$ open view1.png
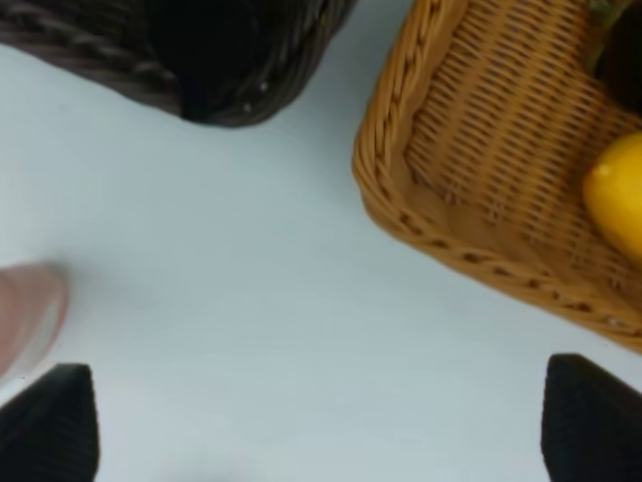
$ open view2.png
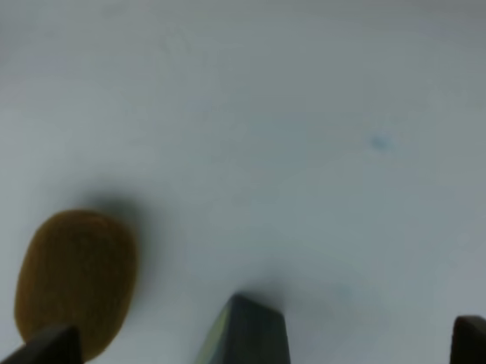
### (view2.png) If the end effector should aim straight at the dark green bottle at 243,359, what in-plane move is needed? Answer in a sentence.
Shift it 0.4cm left and 7.0cm down.

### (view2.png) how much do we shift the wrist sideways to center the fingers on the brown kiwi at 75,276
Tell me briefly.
7.8cm left, roughly.

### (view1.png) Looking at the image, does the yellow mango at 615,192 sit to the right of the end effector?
Yes

